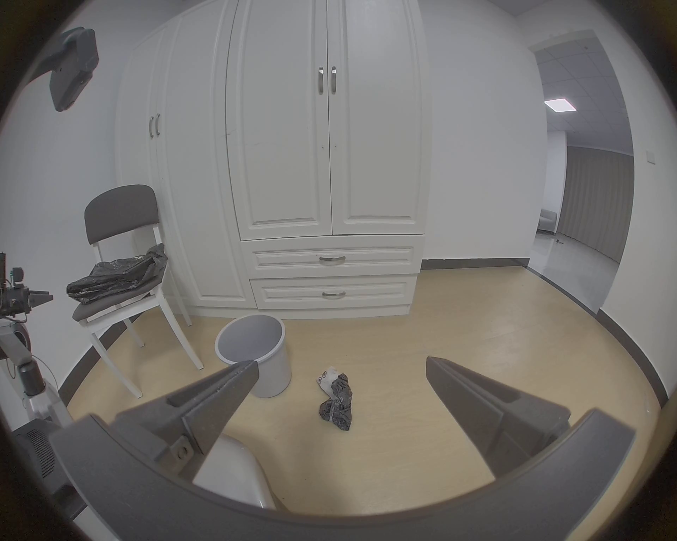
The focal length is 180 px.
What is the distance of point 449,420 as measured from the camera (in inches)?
17.23

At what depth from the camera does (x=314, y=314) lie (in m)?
0.921

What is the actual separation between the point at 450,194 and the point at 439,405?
4.421 ft

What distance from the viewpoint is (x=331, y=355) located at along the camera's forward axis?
73.0 cm

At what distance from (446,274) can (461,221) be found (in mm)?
451

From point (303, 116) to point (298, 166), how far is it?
0.189 meters

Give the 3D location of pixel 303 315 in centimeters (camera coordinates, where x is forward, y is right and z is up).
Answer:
(92.4, -18.1, -23.2)

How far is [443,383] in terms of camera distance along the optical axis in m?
0.074

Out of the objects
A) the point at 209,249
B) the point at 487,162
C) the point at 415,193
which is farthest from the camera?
the point at 487,162

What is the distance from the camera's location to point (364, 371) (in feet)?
2.143

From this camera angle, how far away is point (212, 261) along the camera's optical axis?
30.23 inches

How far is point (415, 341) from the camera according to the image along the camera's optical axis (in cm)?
78.1

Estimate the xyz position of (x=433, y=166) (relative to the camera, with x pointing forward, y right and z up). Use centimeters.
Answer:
(110.0, 67.4, 73.9)

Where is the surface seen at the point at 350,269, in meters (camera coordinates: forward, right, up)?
(0.795, 0.052, 0.006)

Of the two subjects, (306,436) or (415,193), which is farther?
(415,193)

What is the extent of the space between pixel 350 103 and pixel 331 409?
3.369 feet

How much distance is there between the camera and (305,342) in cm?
79.8

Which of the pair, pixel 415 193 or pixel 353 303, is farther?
pixel 353 303

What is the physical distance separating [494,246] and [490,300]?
0.701 metres

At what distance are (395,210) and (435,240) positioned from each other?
85.7 cm

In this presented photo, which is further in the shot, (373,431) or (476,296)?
(476,296)

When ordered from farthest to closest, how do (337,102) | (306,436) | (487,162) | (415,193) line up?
(487,162) → (415,193) → (337,102) → (306,436)

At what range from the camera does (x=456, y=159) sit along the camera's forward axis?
1.070 metres
